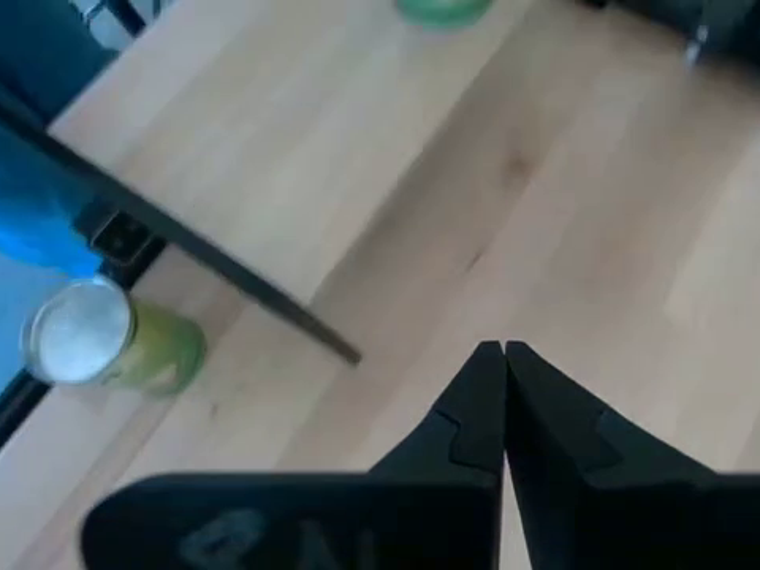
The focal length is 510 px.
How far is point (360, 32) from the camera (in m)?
0.307
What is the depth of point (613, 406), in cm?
37.8
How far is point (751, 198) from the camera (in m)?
0.420
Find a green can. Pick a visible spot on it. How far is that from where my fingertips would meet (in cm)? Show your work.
Where the fingertips would meet: at (495, 368), depth ≈ 10.9 cm
Green can: at (102, 339), depth ≈ 30.9 cm
Ahead = object depth - fingertip depth = 30.9 - 10.9 = 20.0 cm
Right of the fingertips ≈ -22.1 cm
Down from the fingertips ≈ 1.7 cm
Total distance = √(ahead² + right² + down²) = √(20.0² + (-22.1)² + 1.7²) = 29.9 cm
